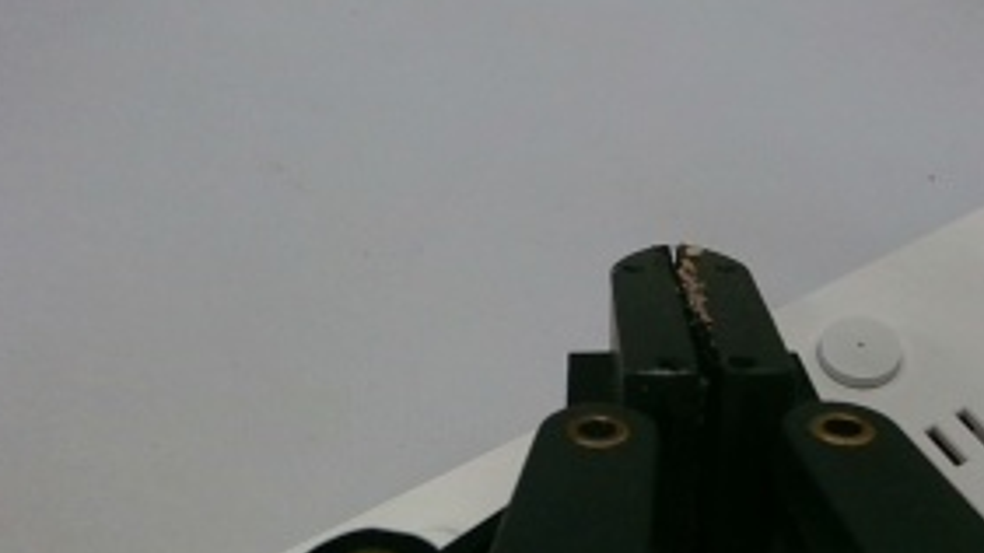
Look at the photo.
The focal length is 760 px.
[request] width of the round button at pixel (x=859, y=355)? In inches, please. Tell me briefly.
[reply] The physical width of the round button at pixel (x=859, y=355) comes out to 0.6 inches.
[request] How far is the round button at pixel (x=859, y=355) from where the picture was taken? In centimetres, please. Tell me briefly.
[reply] The round button at pixel (x=859, y=355) is at a depth of 14.2 centimetres.
